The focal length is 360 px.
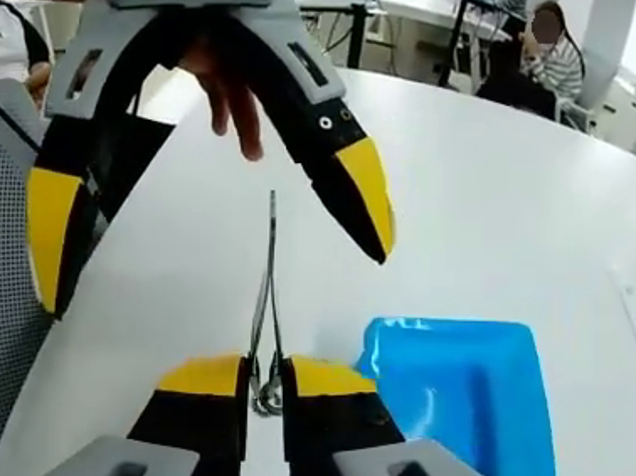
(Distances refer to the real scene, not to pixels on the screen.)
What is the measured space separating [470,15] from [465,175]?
183.1 cm

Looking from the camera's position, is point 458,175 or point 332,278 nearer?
point 332,278

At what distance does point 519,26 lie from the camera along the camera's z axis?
5.501ft

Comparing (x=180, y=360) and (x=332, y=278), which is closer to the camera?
(x=180, y=360)

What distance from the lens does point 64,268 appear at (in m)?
0.093

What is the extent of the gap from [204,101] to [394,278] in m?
0.356

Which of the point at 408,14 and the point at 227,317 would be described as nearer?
the point at 227,317

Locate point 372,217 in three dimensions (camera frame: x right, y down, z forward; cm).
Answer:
(2.2, -0.8, 13.9)

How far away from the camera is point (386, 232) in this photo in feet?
0.469

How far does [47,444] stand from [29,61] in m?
1.023

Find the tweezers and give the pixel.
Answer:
(268, 275)

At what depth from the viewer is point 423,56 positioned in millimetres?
2445

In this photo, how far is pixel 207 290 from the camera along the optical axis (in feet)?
0.842

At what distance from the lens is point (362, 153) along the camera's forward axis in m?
0.141

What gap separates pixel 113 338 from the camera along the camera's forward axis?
0.211 metres

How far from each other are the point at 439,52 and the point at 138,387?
283.7cm

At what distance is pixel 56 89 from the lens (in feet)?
0.314

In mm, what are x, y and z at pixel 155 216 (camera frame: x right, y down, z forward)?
(-145, -18, 296)
